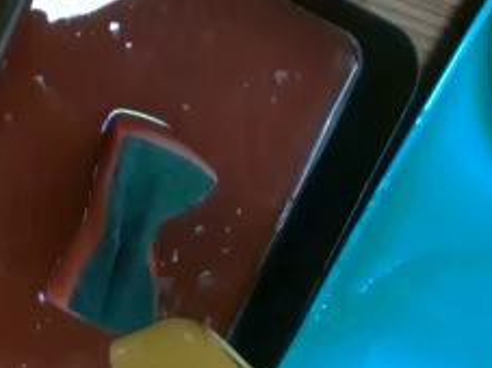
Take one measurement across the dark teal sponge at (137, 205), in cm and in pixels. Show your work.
True size ≈ 9.2 cm
Edges: (87, 320), (169, 136)
Size in the image = √((169 - 87)² + (320 - 136)²) = 201 px
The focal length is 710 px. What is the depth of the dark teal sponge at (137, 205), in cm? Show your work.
Distance = focal length × true size / size in the image = 710 × 9.2 / 201 = 32.5 cm
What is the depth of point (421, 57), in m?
0.38
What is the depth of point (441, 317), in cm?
41.4
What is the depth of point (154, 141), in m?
0.32
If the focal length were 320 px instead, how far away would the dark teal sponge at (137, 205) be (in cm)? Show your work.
Distance = focal length × true size / size in the image = 320 × 9.2 / 201 = 14.6 cm
